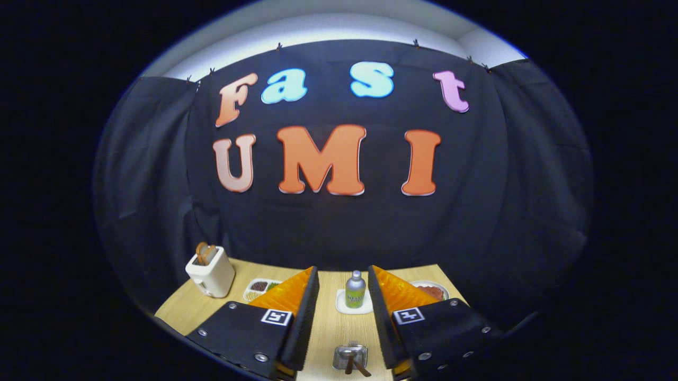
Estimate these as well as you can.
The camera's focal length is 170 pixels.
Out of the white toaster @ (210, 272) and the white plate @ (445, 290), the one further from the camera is the white plate.
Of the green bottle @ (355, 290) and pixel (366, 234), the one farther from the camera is pixel (366, 234).
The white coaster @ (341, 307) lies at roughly 47.2 centimeters from the camera.
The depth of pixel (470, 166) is 57.5 centimeters.
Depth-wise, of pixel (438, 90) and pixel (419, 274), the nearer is pixel (438, 90).
